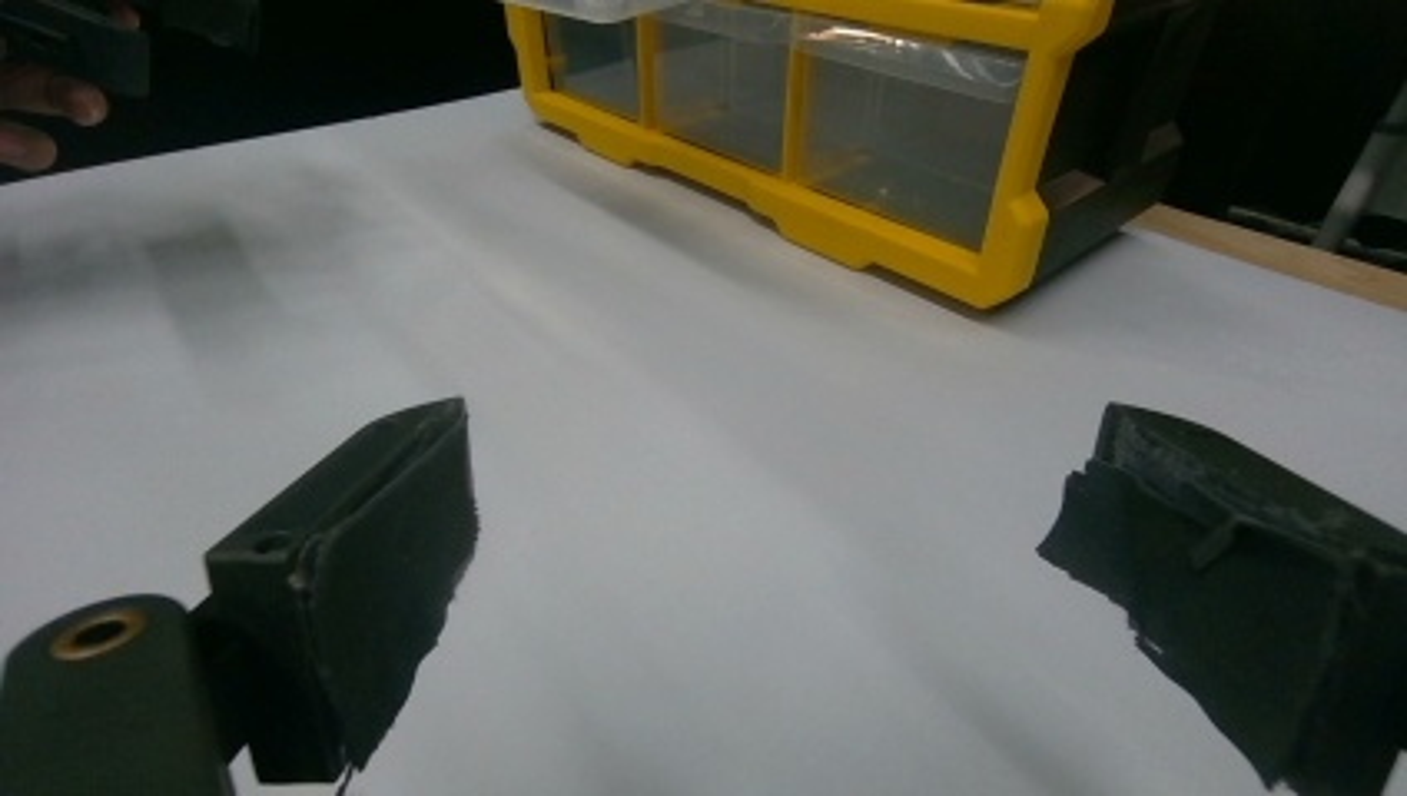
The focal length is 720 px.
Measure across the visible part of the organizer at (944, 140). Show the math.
Real span ≈ 32.1 cm
Edges: (602, 154), (1173, 154)
Span in pixels = 1173 - 602 = 571 px
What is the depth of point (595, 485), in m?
0.239
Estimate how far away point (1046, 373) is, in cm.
28.4
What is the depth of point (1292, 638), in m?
0.063
